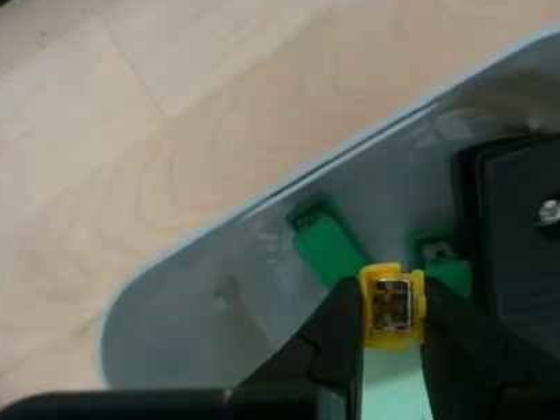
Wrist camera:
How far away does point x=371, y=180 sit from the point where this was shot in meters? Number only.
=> 0.148
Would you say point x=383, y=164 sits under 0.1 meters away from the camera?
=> No
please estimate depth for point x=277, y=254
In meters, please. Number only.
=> 0.157
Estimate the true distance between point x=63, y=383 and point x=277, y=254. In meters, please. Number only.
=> 0.112
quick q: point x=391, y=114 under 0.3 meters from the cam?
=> Yes
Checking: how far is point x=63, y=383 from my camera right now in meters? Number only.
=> 0.197
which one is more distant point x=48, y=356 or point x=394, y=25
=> point x=48, y=356
